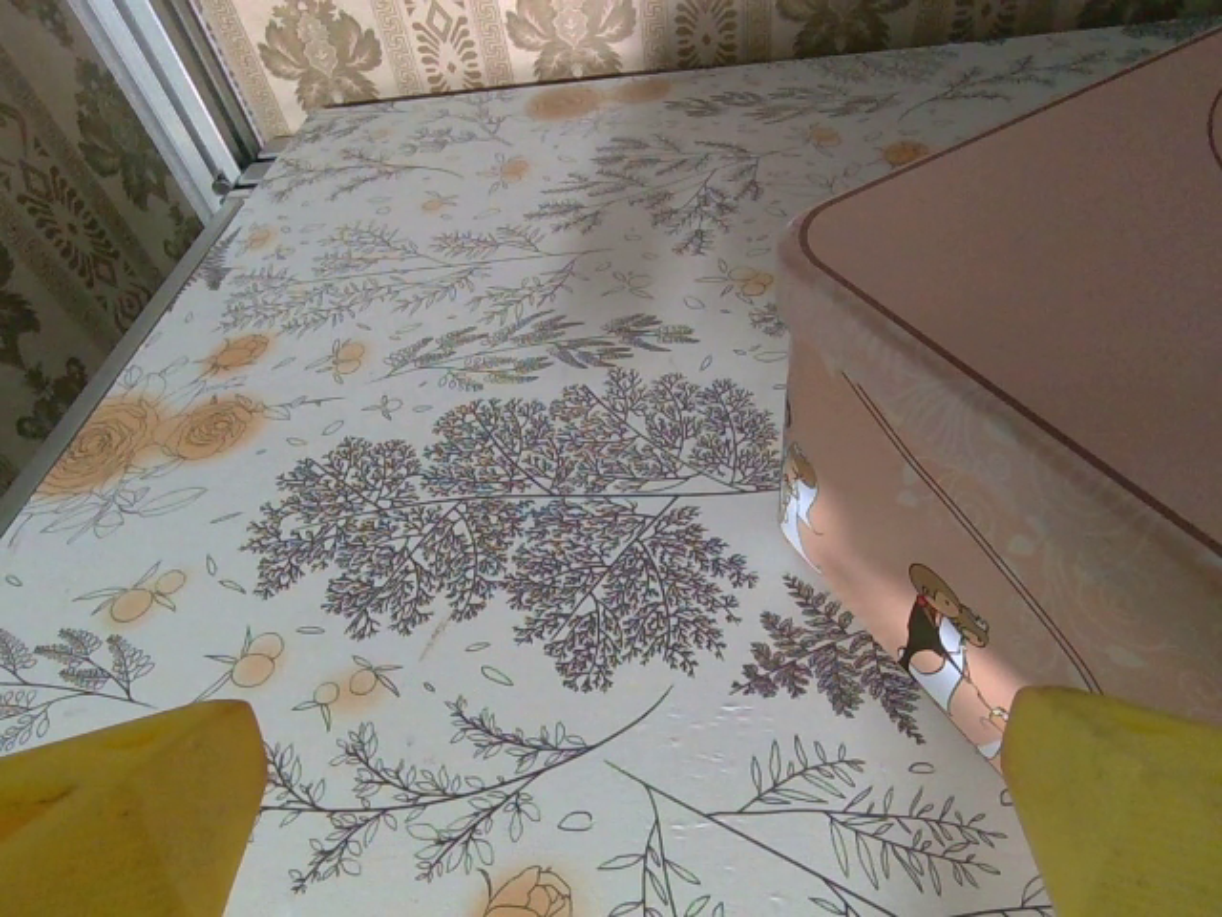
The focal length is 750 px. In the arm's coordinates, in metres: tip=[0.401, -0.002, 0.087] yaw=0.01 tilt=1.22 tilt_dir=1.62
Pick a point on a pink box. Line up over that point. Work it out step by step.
Pink box: pixel (1003, 310)
Going straight down, the gripper lands at: (673, 884)
Offset right in the image: about 0.060 m
Offset up in the image: about 0.054 m
Image right, in the arm's axes = (cos(yaw), sin(yaw)) = (cos(0.01), sin(0.01)) = (1.000, 0.010)
Image up, in the arm's axes = (-sin(yaw), cos(yaw)) = (-0.010, 1.000)
Move = offset right * image right + offset up * image up = 0.060 * (1.000, 0.010) + 0.054 * (-0.010, 1.000) = (0.059, 0.055) m
Goal = tip + move = (0.401, -0.002) + (0.059, 0.055) = (0.460, 0.053) m
Distance to move = sqrt(0.059^2 + 0.055^2) = 0.081 m
Lined up to begin with (within 0.02 m)? 0.081 >= 0.02, so no
